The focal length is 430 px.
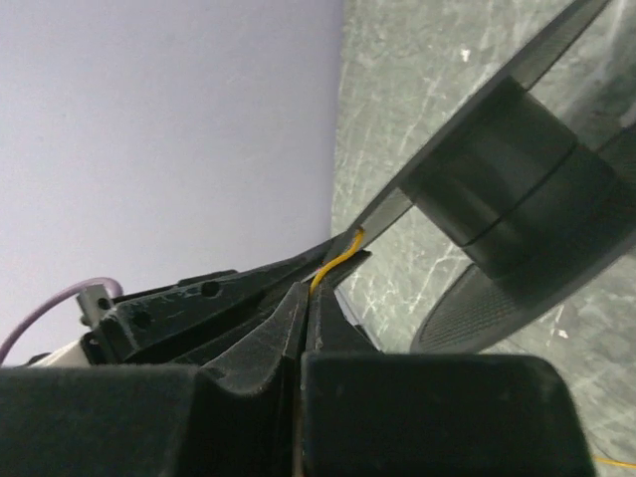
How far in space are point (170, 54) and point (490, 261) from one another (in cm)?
59.3

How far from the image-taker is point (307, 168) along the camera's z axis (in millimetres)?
787

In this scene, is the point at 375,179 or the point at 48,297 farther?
the point at 48,297

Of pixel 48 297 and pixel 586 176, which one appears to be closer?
pixel 586 176

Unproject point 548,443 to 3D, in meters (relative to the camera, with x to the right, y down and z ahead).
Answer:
(0.016, 0.014, 0.029)

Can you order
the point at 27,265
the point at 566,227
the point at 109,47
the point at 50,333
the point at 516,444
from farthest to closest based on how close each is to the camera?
the point at 50,333
the point at 27,265
the point at 109,47
the point at 566,227
the point at 516,444

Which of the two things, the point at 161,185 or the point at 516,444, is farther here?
the point at 161,185

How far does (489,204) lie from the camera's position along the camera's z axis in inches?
7.69

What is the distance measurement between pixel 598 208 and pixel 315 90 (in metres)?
0.60

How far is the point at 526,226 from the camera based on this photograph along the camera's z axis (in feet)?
0.62

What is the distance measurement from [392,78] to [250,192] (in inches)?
13.53

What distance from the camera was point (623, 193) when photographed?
6.76 inches

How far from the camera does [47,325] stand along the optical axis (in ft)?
2.55

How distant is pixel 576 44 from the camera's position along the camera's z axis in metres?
0.28

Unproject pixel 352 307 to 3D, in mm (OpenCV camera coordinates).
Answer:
(63, 123, 773)

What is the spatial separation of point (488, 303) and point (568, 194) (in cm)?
5.9

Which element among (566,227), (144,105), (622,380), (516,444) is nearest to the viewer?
(516,444)

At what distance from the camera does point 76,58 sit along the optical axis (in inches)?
23.82

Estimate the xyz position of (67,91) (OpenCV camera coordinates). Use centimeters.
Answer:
(-35.7, -21.0, 62.1)

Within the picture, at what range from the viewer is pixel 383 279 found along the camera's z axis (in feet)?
2.07

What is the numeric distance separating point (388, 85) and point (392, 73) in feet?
0.05

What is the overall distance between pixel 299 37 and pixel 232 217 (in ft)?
1.07

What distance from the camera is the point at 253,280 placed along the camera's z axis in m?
0.21
